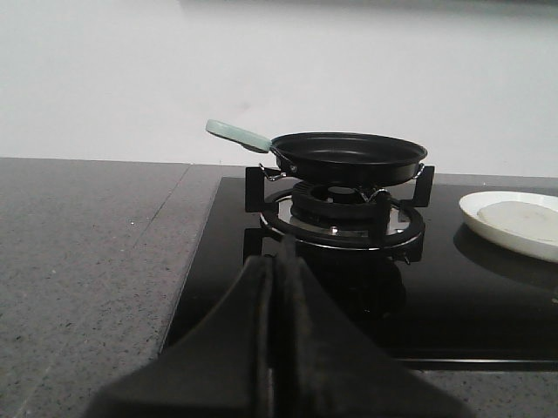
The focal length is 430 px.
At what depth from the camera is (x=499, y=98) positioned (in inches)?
28.12

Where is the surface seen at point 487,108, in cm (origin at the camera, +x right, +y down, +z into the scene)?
(34.6, -13.8, 71.9)

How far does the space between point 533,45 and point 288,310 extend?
0.765 meters

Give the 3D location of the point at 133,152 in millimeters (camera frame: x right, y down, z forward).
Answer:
(-245, -65, 725)

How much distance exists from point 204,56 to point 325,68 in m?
0.193

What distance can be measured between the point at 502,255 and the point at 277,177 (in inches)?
9.05

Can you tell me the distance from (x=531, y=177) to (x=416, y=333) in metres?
0.583

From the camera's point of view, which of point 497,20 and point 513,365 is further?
point 497,20

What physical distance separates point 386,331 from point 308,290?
214 millimetres

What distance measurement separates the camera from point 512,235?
1.300 feet

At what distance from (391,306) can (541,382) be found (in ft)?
0.326

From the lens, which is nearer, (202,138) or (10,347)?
(10,347)

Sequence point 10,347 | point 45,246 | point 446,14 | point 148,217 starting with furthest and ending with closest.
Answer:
point 446,14 → point 148,217 → point 45,246 → point 10,347

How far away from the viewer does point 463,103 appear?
716 millimetres

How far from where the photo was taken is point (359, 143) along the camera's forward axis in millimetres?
526

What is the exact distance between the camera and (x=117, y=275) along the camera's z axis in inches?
13.83

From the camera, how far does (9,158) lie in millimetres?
716

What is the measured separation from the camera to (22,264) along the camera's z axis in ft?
1.190

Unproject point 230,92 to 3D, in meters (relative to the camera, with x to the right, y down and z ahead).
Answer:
(-0.079, -0.161, 0.699)

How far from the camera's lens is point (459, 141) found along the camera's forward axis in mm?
736

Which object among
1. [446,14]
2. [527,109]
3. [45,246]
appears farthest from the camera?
[527,109]

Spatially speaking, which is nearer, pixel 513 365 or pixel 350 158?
pixel 513 365

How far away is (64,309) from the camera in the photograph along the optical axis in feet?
0.991
